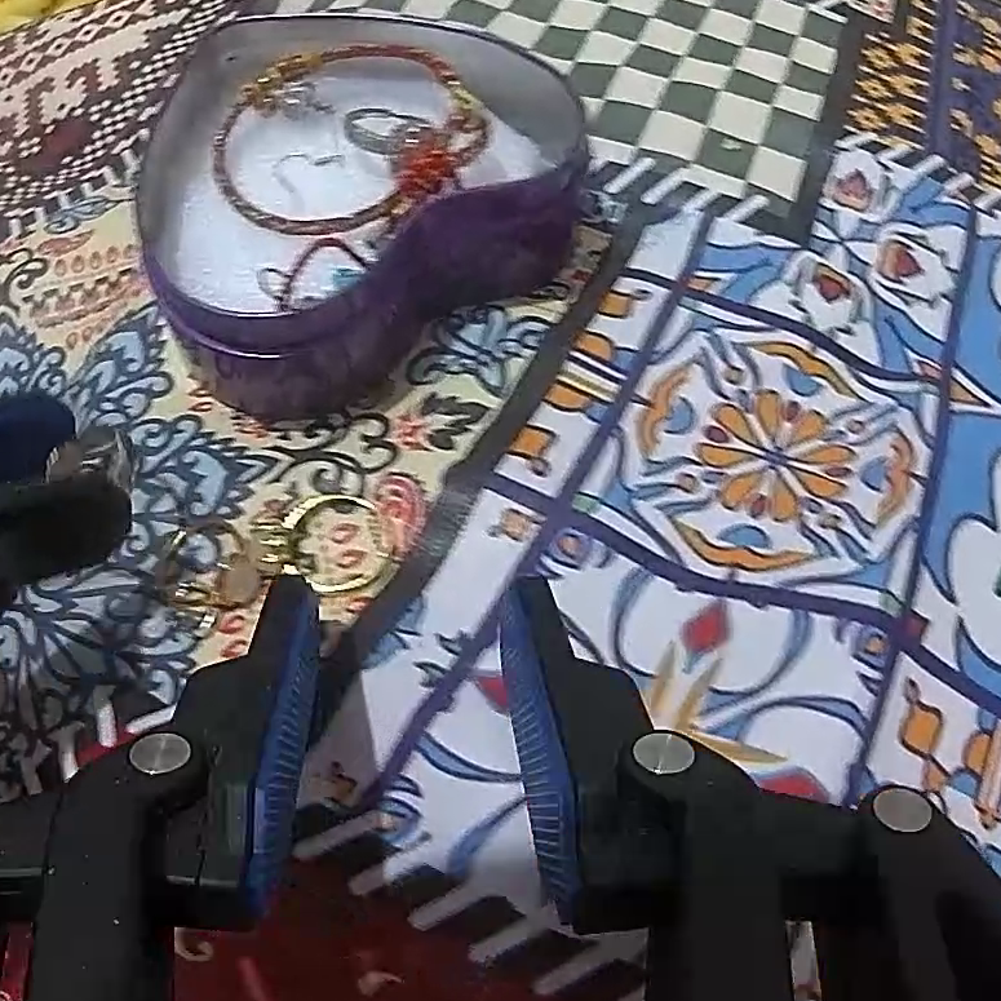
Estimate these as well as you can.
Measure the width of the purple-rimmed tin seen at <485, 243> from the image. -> About 93 mm.
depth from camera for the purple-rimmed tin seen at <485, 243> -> 160 mm or so.
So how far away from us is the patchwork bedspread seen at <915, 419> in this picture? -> Maybe 141 mm.
